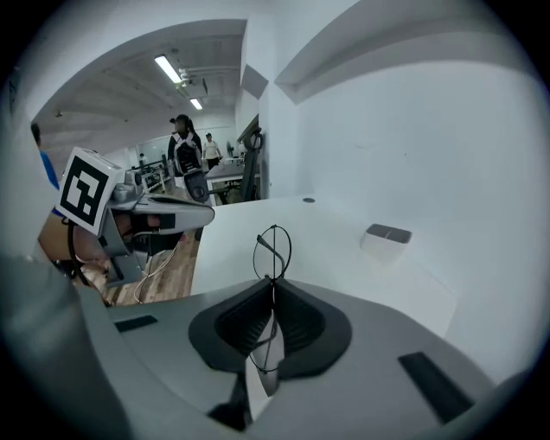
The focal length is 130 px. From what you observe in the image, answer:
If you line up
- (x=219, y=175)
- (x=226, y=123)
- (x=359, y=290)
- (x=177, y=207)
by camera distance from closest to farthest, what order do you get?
(x=177, y=207)
(x=359, y=290)
(x=219, y=175)
(x=226, y=123)

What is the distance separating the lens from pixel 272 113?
719 millimetres

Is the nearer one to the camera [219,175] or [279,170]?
[279,170]

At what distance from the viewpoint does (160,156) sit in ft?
10.744

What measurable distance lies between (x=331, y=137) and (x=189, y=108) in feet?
17.395

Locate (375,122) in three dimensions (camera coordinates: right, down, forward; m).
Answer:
(0.326, -0.316, 0.298)

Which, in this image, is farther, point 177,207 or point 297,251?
point 297,251

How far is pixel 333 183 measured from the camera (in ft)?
1.908

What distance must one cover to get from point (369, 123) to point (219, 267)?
25.18 inches

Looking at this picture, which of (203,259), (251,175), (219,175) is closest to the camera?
(203,259)

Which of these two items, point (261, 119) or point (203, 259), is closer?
point (203, 259)

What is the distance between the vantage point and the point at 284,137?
32.01 inches

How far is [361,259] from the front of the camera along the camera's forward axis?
0.320m

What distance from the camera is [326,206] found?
62.0 centimetres

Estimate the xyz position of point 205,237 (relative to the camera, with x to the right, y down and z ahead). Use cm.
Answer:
(-23.1, 5.8, 40.4)

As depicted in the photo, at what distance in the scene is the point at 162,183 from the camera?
3262mm

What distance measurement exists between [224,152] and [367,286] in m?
5.117

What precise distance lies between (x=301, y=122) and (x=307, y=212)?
0.599 m

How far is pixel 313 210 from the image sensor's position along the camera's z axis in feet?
1.906

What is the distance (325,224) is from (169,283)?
1352 millimetres

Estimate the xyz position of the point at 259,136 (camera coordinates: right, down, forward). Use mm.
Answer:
(-113, -621, 865)

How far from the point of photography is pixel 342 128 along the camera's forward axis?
1.441ft

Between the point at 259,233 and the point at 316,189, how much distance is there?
1.545ft
